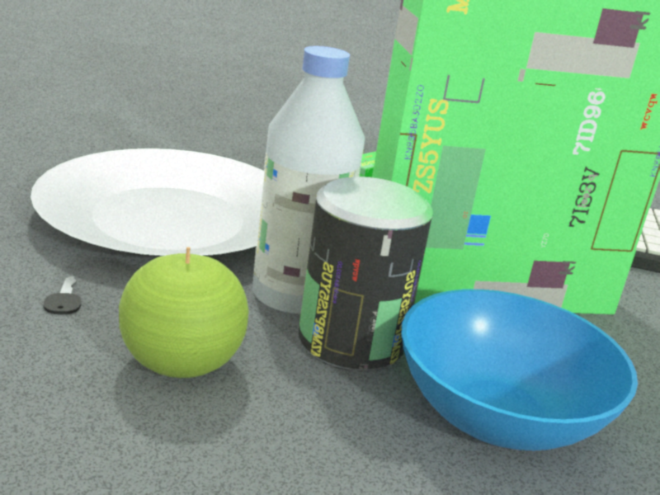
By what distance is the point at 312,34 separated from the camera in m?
1.453

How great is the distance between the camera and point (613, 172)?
1.917 ft

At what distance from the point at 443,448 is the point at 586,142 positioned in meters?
0.244

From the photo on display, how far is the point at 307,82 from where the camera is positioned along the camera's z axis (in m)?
0.534

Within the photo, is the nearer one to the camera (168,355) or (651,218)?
(168,355)

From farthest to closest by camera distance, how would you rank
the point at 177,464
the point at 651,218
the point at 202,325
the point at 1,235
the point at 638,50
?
the point at 651,218
the point at 1,235
the point at 638,50
the point at 202,325
the point at 177,464

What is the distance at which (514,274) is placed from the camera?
24.09 inches

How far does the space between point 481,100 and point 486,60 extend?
27 millimetres

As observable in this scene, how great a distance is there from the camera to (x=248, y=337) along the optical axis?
1.796ft

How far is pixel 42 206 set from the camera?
636mm

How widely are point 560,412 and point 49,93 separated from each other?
715 millimetres

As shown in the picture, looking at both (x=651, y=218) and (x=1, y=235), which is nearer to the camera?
(x=1, y=235)

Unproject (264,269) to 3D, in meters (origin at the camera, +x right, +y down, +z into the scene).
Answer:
(-0.047, 0.016, 0.580)

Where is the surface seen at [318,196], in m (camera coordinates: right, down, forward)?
(-0.007, -0.032, 0.505)

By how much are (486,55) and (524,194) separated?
108 millimetres

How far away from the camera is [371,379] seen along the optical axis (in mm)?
522

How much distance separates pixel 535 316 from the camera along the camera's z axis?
1.786 ft
